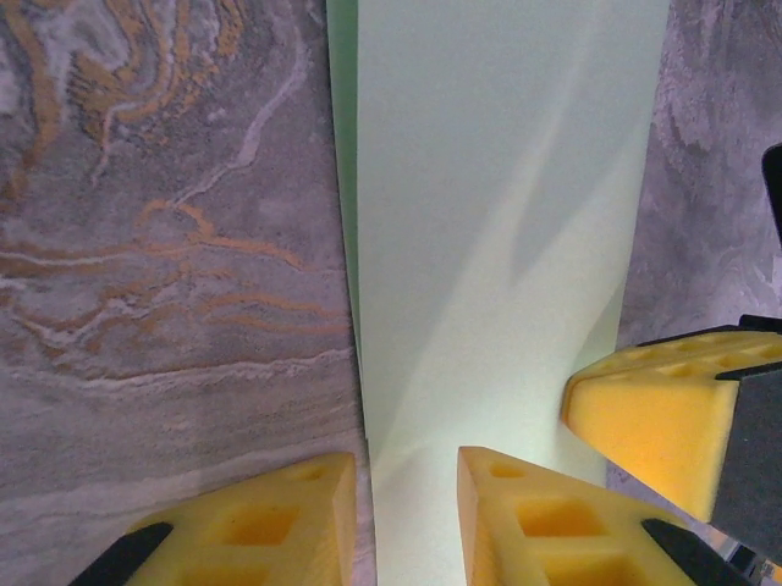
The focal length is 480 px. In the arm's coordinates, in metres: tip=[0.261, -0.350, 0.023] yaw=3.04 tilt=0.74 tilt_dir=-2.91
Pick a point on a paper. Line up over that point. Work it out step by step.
Paper: pixel (501, 220)
Where the gripper would land: (380, 458)
Offset right in the picture ≈ 0.032 m
Offset up in the picture ≈ 0.048 m
Picture right, in the arm's axes = (cos(yaw), sin(yaw)) = (cos(3.04), sin(3.04)) = (-0.995, 0.101)
Picture up, in the arm's axes = (-sin(yaw), cos(yaw)) = (-0.101, -0.995)
Move = offset right * picture right + offset up * picture up = 0.032 * (-0.995, 0.101) + 0.048 * (-0.101, -0.995) = (-0.037, -0.045) m
Target = tip + move = (0.261, -0.350) + (-0.037, -0.045) = (0.224, -0.395) m
Length of the move = sqrt((-0.037)^2 + (-0.045)^2) = 0.058 m
Lined up already (within 0.02 m)? 0.058 >= 0.02, so no
